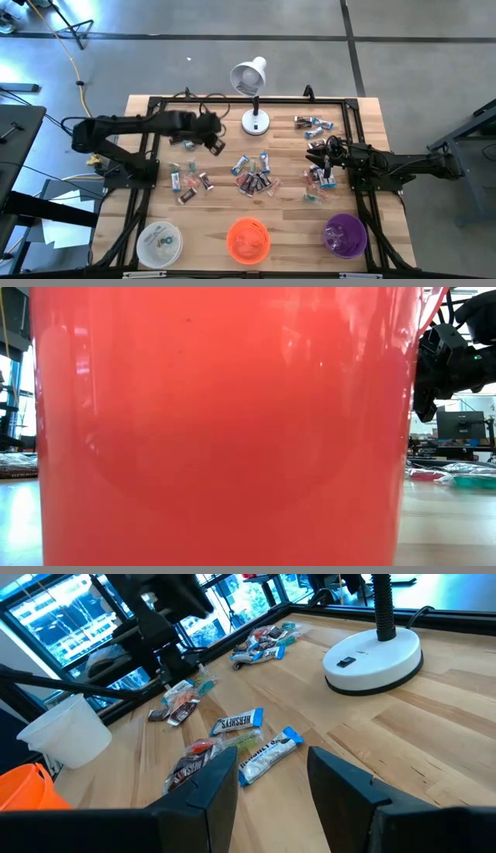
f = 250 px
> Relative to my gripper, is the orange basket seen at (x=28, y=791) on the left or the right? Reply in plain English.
Relative to the gripper, the orange basket seen at (x=28, y=791) is on the left.
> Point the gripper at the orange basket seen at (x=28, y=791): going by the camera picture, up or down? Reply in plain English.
Pointing the TCP at the orange basket seen at (x=28, y=791) means moving it in the image down.
